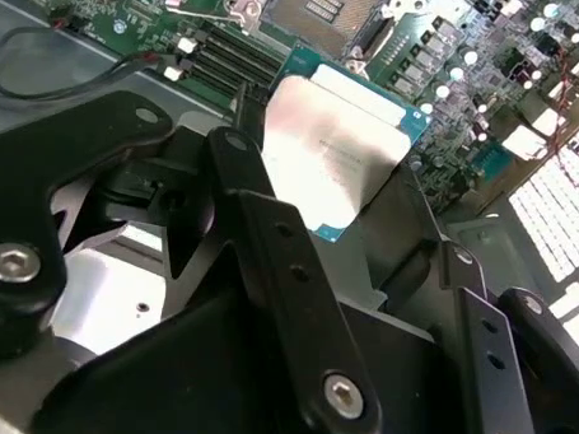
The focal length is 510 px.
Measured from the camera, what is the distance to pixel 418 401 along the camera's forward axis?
0.263 ft

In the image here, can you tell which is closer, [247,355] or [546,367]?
[247,355]

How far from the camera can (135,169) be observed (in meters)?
0.101

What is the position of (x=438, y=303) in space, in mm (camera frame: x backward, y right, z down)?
(-107, 31, 18)

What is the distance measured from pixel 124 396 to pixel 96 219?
52mm

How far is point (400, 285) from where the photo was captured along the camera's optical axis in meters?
0.129

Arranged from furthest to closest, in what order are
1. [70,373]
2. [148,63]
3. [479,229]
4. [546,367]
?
[479,229], [148,63], [546,367], [70,373]

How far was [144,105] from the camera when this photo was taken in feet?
0.352

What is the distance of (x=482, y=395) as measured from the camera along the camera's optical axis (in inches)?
3.09

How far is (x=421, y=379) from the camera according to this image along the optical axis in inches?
3.35

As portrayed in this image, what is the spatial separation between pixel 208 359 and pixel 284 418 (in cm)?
1.3

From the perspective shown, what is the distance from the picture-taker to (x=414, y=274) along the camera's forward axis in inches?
4.96

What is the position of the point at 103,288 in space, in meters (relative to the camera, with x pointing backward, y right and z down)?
(-0.417, -0.154, 0.059)

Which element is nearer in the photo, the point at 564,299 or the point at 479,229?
the point at 564,299

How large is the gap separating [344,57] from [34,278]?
273 mm

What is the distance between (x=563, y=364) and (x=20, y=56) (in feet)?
0.896

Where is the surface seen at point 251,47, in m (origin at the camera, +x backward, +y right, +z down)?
(-0.302, -0.023, -0.104)

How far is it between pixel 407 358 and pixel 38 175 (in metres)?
0.067

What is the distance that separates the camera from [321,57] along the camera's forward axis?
0.139 metres

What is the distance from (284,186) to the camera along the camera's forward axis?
154 mm

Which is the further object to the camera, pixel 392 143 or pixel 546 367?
pixel 392 143

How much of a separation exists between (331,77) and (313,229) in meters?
0.051

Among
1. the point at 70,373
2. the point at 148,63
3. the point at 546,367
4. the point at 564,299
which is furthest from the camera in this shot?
the point at 148,63
